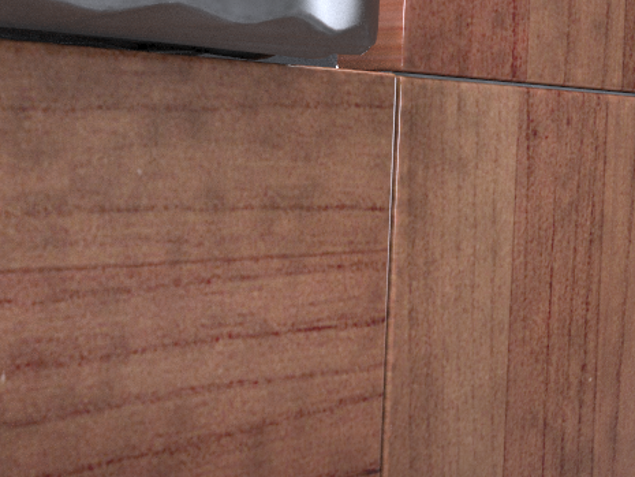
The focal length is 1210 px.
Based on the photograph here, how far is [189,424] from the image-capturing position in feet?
1.45

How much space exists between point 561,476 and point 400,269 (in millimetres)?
158

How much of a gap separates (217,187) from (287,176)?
0.11 feet

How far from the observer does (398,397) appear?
20.2 inches

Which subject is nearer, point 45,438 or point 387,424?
point 45,438

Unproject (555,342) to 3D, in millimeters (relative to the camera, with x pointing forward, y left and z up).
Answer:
(581, -114, -49)

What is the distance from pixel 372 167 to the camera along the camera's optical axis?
1.61 feet

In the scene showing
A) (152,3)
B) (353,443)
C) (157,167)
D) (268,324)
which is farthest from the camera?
(353,443)

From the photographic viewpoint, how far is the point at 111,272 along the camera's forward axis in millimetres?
414

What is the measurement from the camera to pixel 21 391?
0.40m

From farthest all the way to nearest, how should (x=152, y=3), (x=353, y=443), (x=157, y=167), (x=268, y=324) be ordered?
1. (x=353, y=443)
2. (x=268, y=324)
3. (x=157, y=167)
4. (x=152, y=3)

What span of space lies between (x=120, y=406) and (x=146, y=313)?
0.11ft

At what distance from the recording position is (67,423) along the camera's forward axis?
41cm

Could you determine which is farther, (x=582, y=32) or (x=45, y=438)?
(x=582, y=32)

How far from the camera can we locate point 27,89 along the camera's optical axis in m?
0.39

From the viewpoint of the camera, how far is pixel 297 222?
0.47 meters

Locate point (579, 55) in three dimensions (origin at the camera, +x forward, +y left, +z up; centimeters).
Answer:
(57, -13, 9)

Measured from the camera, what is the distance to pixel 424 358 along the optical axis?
1.71 feet

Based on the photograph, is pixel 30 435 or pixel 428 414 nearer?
pixel 30 435

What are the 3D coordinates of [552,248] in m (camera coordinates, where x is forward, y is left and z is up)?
(0.57, -0.11, 0.00)

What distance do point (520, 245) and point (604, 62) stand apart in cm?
11

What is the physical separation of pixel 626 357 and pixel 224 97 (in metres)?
0.29

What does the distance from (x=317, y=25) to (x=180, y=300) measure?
141 millimetres
